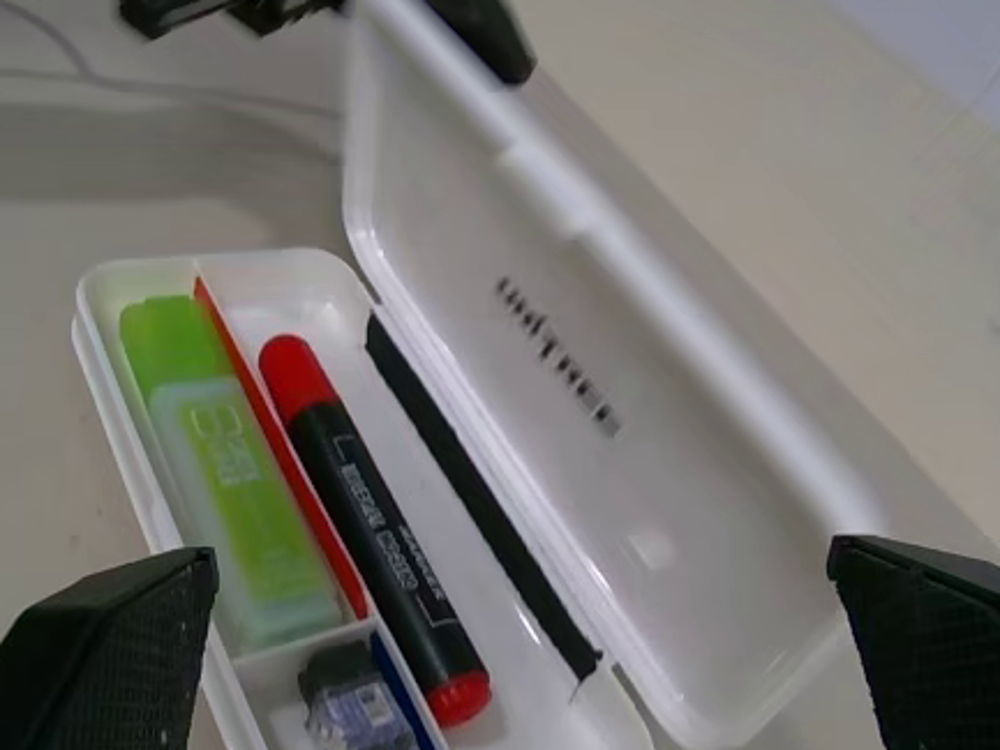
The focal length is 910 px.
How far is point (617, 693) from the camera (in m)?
0.230
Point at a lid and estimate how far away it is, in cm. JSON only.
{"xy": [680, 499], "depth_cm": 22.4}
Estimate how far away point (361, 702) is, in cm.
20.7
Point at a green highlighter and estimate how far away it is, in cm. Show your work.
Position in the image: (239, 508)
Edges: (179, 487), (269, 451)
Span in pixels = √((269 - 179)² + (487 - 451)²) = 97 px
Physical span ≈ 2.5 cm
Depth = focal length × physical span / span in pixels = 910 × 2.5 / 97 = 23.5 cm
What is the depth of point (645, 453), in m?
0.229
